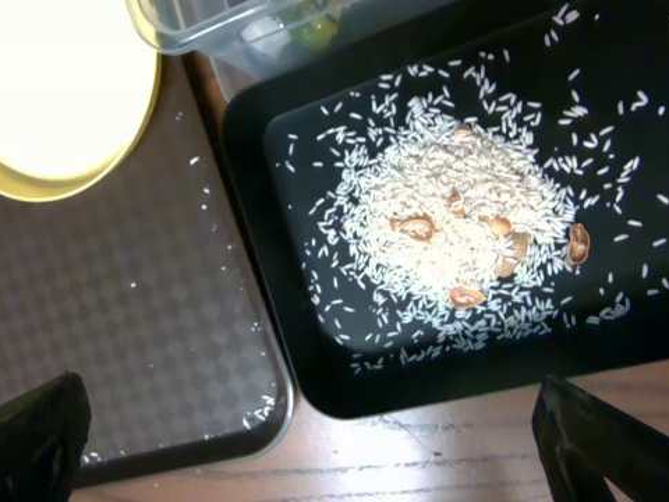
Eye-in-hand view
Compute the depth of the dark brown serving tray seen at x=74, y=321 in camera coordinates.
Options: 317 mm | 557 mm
317 mm
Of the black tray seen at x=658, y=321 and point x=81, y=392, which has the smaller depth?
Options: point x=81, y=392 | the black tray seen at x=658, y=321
point x=81, y=392
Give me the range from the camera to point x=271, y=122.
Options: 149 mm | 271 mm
271 mm
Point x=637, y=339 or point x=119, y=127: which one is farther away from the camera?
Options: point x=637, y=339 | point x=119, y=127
point x=119, y=127
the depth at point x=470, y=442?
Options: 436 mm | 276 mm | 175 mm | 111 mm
276 mm
